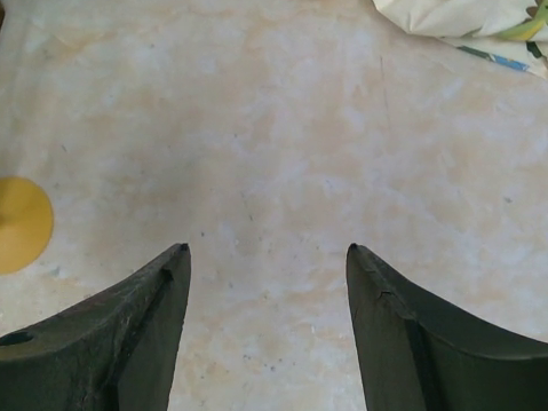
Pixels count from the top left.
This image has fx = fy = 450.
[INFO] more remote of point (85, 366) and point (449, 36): point (449, 36)
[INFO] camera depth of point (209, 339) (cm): 32.6
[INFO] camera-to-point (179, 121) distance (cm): 35.9
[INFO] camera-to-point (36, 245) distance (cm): 33.8
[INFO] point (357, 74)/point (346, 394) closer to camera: point (346, 394)
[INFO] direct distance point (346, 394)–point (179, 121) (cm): 24.0
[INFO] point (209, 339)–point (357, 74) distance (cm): 23.7
